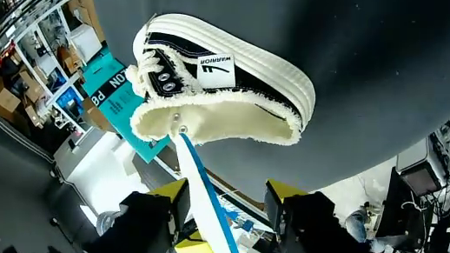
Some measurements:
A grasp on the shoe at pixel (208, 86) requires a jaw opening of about 11.7cm.
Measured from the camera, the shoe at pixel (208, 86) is 15.6cm away.
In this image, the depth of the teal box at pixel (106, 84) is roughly 45.6cm.
